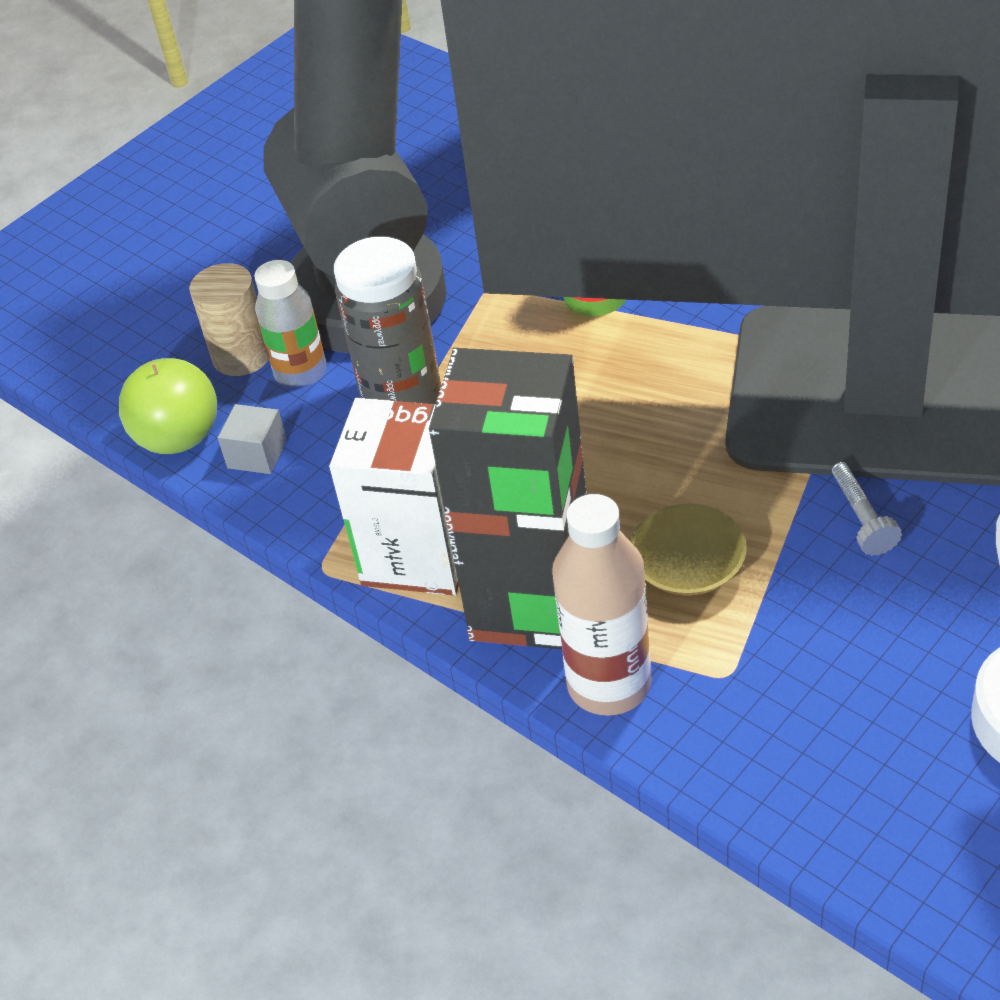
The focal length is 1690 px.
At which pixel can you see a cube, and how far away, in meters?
(252,439), 1.229 meters

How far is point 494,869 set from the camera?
68.50 inches

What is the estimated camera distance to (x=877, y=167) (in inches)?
41.54

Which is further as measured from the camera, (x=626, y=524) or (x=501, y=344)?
(x=501, y=344)

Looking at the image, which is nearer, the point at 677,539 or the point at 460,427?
the point at 460,427

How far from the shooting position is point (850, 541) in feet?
3.781

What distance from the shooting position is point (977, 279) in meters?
1.140

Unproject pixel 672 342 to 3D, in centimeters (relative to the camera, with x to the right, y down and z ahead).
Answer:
(13.3, -12.2, 130.2)

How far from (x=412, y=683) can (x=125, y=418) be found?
2.425ft

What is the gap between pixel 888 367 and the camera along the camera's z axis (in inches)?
46.40

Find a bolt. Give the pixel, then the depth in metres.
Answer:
[874,526], 1.124 metres

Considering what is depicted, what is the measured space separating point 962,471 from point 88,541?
1.259 meters

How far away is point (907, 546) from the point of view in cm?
114.4

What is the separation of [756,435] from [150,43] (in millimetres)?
1965

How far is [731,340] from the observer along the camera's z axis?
4.254 feet

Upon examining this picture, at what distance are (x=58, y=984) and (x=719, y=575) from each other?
3.057ft

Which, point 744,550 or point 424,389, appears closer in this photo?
point 744,550

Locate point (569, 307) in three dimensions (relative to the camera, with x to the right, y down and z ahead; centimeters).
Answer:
(5.5, -15.3, 134.0)

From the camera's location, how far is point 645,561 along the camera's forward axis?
1146 mm
